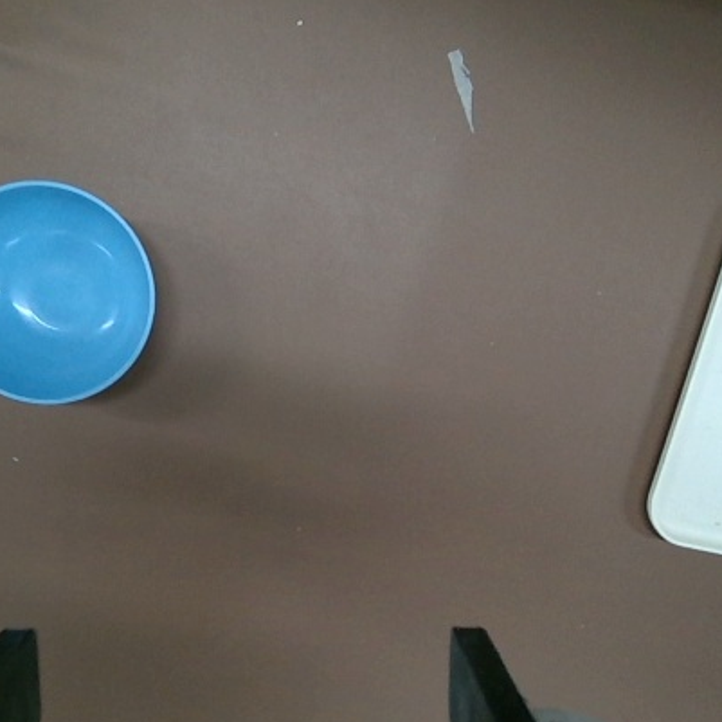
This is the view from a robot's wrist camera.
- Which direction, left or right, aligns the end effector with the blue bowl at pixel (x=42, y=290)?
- Left.
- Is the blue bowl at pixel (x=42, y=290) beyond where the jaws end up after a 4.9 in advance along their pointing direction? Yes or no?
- Yes.
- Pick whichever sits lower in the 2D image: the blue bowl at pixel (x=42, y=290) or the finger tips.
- The finger tips.
